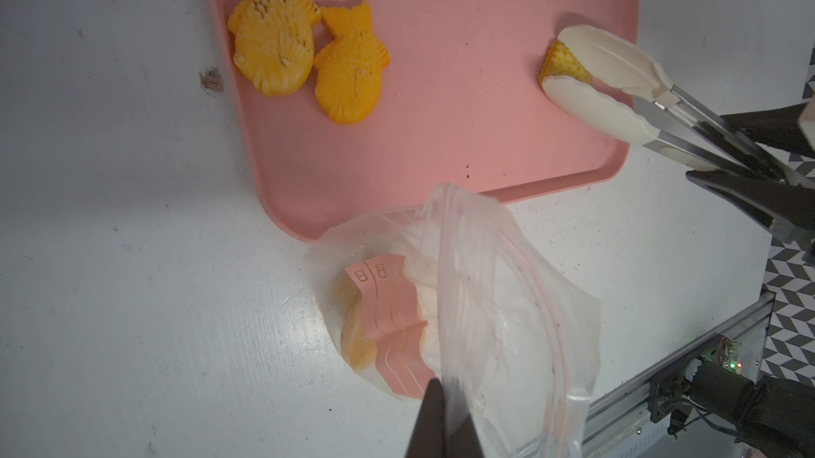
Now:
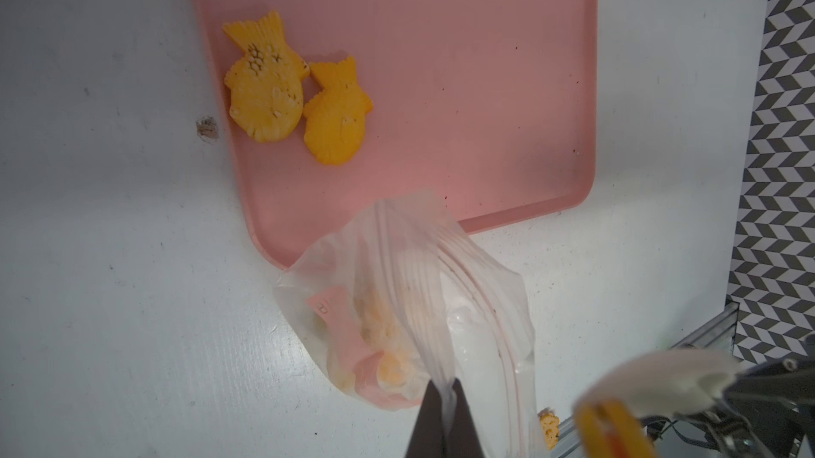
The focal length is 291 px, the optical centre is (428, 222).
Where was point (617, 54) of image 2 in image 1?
[661, 11]
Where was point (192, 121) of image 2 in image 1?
[195, 72]
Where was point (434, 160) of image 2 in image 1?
[456, 125]
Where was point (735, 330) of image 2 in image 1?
[770, 321]
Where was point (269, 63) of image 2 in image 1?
[276, 3]
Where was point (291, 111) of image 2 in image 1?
[300, 60]
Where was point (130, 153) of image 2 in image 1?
[129, 105]
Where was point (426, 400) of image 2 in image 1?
on the gripper
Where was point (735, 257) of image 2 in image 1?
[775, 243]
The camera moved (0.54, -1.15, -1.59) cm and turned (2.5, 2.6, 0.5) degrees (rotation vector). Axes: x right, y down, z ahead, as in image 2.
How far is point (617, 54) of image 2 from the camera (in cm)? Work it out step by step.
In image 1: (661, 11)
Lens distortion: small, but non-square pixels can throw off triangulation
Depth by eye ≈ 31.8 cm
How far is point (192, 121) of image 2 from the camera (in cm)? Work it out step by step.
In image 1: (195, 72)
Lens distortion: small, but non-square pixels can throw off triangulation
Depth by eye ≈ 15.6 cm
